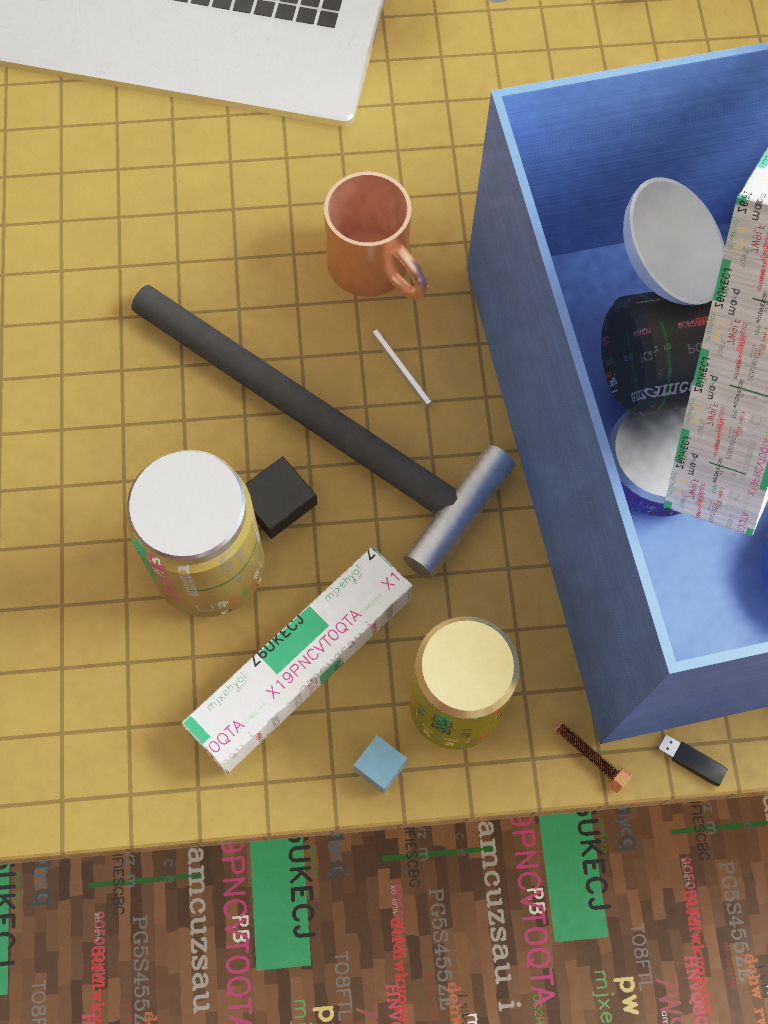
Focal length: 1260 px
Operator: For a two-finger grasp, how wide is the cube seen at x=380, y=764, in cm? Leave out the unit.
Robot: 2.7
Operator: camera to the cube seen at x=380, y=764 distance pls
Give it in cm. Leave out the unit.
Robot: 86.7
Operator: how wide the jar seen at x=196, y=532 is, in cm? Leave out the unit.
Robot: 8.0
